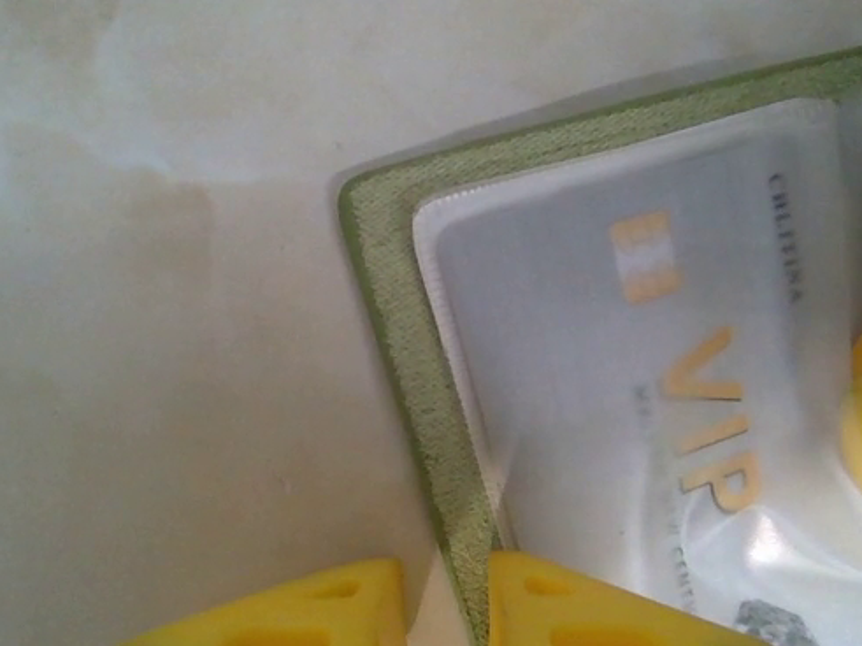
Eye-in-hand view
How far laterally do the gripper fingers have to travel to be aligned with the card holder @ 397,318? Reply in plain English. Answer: The left/right gap between the gripper fingers and the card holder @ 397,318 measures 0.6 cm to the left.
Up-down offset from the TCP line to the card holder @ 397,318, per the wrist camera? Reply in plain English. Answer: Relative to where the jaws point in the wrist view, the card holder @ 397,318 is 3.4 cm up.
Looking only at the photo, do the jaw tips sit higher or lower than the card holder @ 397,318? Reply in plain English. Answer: The jaw tips are lower in the photo.
